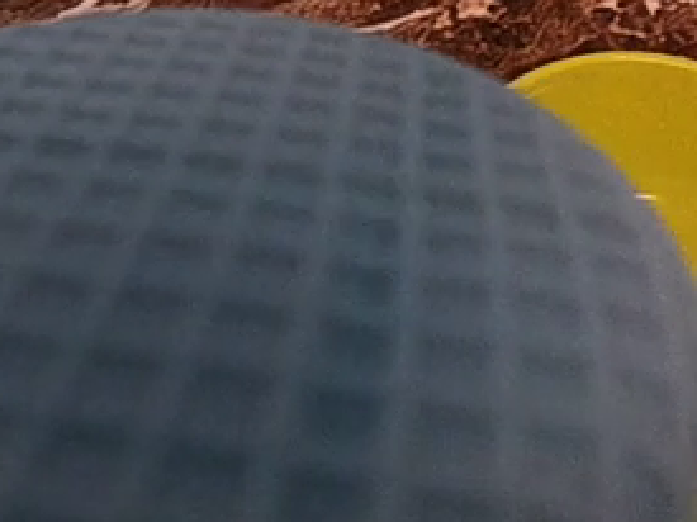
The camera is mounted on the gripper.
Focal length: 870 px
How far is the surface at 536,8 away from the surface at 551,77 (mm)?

Somewhere around 92 mm.

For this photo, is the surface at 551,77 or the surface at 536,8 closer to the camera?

The surface at 551,77 is nearer the lens.

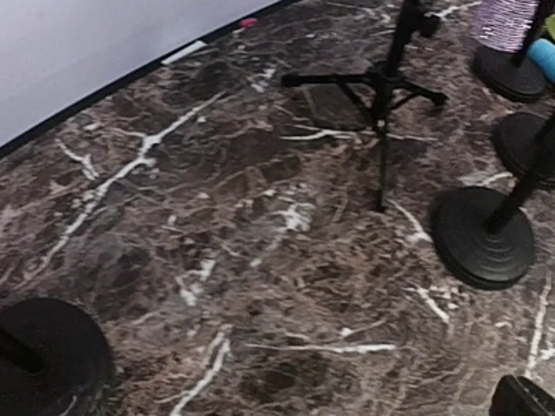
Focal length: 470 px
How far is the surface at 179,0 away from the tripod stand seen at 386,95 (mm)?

Somewhere around 264 mm.

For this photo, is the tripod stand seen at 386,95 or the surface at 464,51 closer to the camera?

The tripod stand seen at 386,95 is nearer the lens.

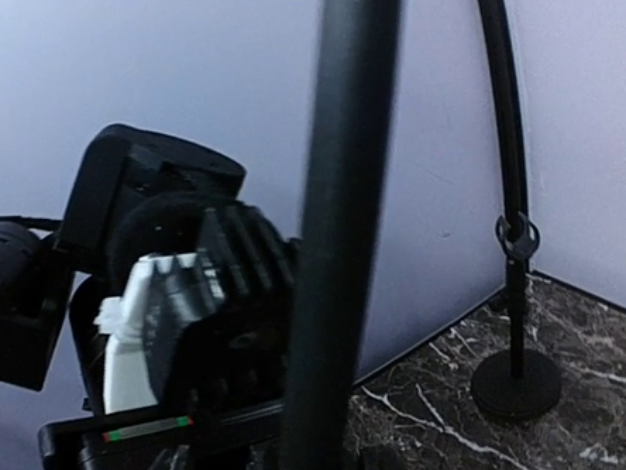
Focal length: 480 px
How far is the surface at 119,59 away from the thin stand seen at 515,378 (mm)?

Somewhere around 563 mm.

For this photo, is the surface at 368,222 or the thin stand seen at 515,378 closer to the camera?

The surface at 368,222 is nearer the lens.

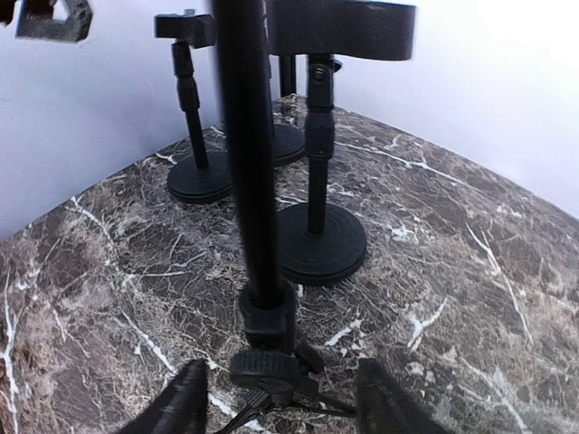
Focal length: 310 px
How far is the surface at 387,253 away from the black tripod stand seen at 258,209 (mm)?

Somewhere around 274 mm.

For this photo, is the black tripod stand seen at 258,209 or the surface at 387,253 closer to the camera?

The black tripod stand seen at 258,209 is nearer the lens.

